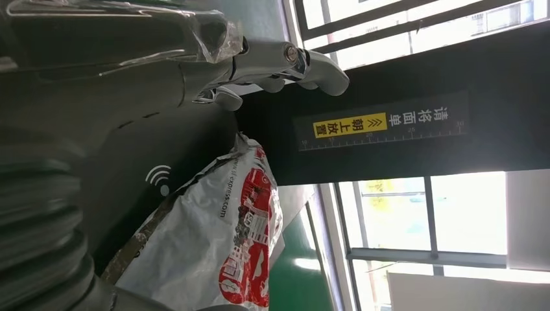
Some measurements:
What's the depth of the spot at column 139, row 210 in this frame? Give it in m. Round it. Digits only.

0.22

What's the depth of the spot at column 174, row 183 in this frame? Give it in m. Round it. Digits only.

0.26

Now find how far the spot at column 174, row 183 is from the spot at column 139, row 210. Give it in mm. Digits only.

41

